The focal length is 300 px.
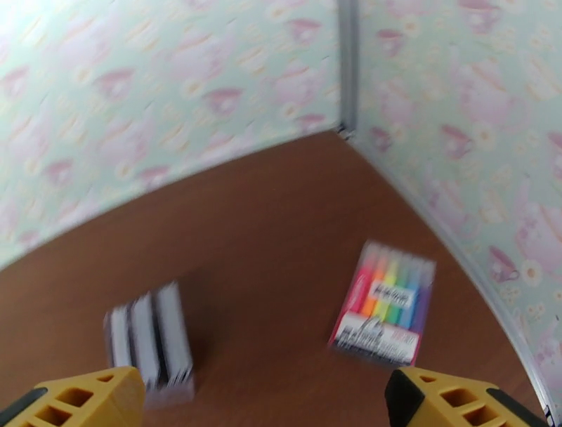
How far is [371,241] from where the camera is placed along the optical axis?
36.9 cm

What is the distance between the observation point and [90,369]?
28.6 cm

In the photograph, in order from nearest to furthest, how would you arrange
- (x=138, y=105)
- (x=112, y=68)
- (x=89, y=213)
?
(x=112, y=68)
(x=138, y=105)
(x=89, y=213)

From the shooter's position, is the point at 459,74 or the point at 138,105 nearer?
the point at 459,74

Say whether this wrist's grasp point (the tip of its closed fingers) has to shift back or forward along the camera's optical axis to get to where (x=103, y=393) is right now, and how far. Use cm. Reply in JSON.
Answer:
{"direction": "back", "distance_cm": 2.5}

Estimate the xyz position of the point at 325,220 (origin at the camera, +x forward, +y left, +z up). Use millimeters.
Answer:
(401, -66, 18)

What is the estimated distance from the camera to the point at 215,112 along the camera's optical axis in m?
0.480

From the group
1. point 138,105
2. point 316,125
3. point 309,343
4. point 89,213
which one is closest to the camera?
point 309,343

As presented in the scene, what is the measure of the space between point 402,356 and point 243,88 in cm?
46.8

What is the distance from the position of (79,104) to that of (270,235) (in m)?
0.373

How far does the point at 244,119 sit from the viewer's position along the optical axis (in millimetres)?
514

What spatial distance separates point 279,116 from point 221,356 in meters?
0.436

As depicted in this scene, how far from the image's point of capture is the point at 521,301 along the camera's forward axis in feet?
0.954

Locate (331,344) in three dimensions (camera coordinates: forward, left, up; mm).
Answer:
(292, -57, -116)

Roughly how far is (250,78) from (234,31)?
95 millimetres

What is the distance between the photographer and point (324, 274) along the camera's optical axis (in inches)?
13.76

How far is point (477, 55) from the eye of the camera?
0.818ft

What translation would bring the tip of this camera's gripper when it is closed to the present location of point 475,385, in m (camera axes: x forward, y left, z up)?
(-0.024, -0.060, 0.001)

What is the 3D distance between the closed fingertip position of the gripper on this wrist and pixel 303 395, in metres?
0.210

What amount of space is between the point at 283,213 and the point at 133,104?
30.2 cm

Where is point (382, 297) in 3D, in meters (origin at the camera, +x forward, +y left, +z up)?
(0.309, -0.117, -0.071)

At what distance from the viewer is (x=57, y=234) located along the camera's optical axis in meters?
0.481

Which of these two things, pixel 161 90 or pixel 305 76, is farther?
pixel 305 76

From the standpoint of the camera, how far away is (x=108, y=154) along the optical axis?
440 mm

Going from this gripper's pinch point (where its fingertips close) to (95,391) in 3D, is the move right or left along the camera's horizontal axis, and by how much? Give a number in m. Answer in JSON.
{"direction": "left", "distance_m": 0.056}

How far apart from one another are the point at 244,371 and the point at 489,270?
1.223 ft
